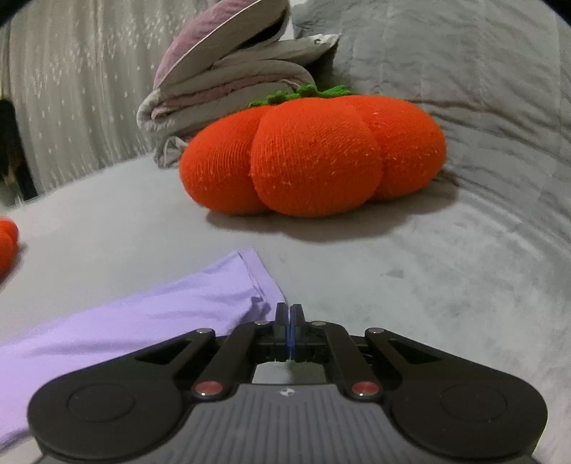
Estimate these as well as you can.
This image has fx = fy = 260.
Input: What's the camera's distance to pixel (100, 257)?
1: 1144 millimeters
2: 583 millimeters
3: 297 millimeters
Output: 3
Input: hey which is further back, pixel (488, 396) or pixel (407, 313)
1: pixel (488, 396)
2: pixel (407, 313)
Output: 2
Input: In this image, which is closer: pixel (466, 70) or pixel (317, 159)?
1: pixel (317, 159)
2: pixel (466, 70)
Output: 1
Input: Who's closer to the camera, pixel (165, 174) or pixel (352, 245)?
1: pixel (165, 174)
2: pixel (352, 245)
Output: 2
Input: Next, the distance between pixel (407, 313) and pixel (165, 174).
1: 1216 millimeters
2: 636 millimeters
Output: 2
